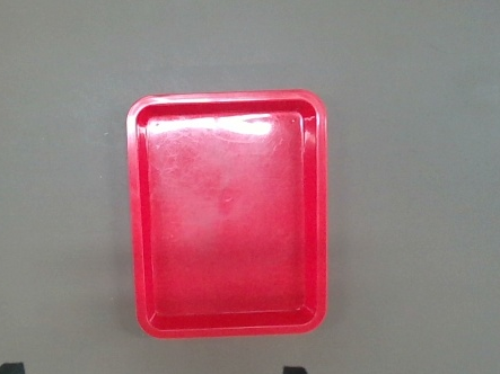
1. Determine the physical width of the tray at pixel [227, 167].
0.261 metres.
